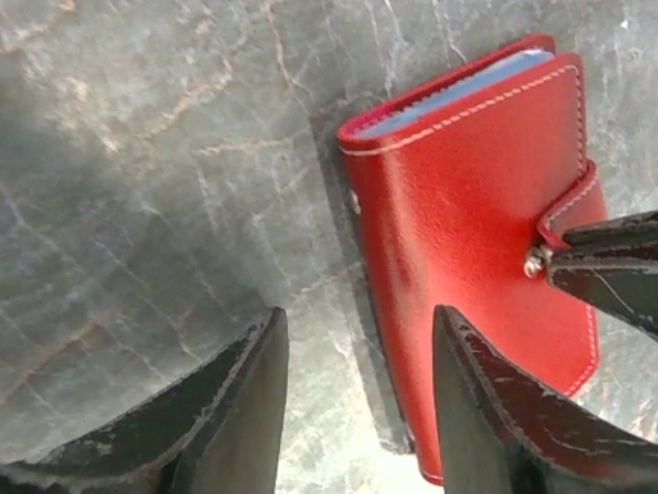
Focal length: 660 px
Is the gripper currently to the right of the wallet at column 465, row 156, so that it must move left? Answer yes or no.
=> no
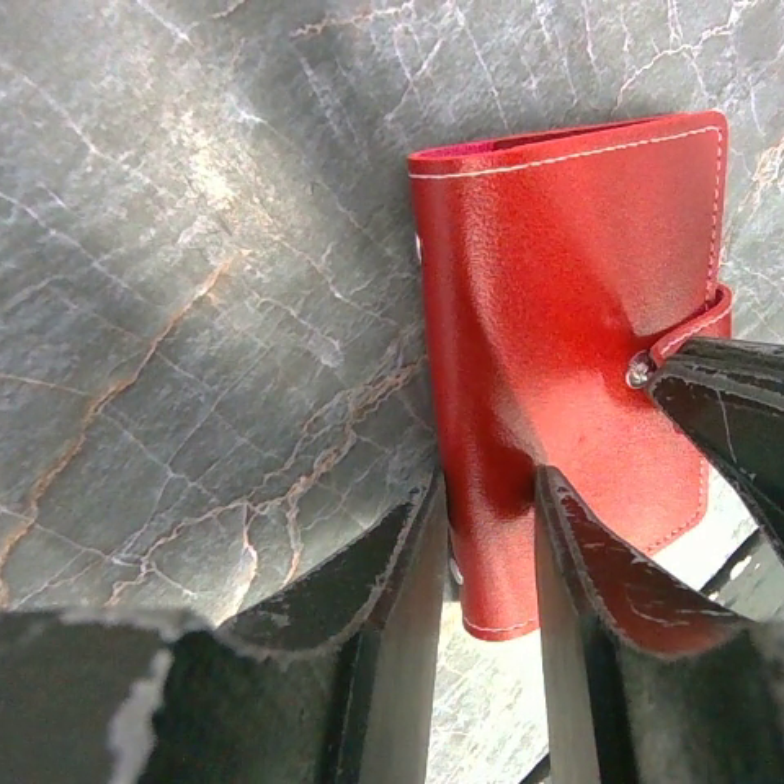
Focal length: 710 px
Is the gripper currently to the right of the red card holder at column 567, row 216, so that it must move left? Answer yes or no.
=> no
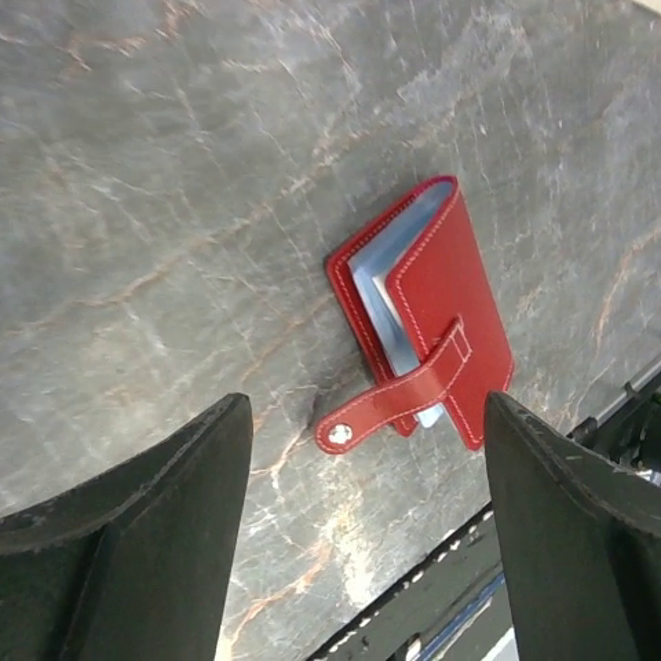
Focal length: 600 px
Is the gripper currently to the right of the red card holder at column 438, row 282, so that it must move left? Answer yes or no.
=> no
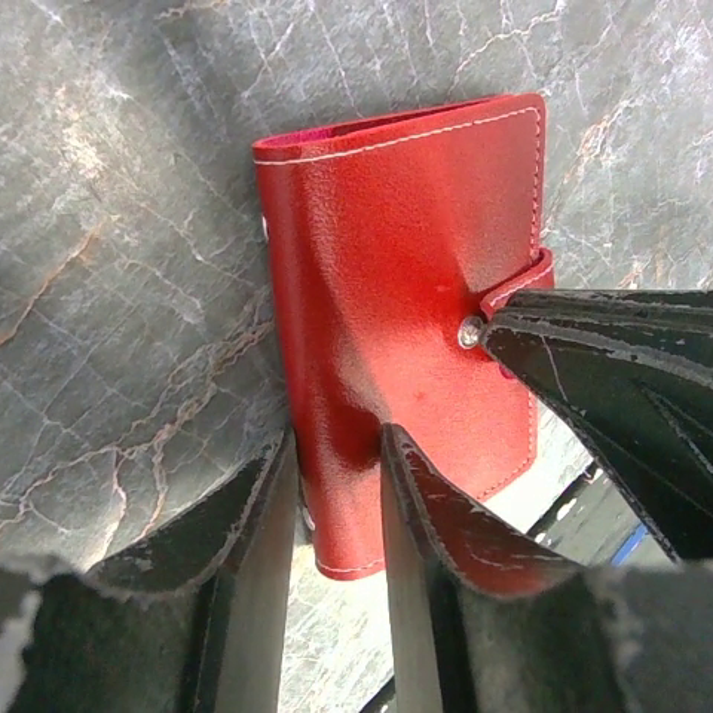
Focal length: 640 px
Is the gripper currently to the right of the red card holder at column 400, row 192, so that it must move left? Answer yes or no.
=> no
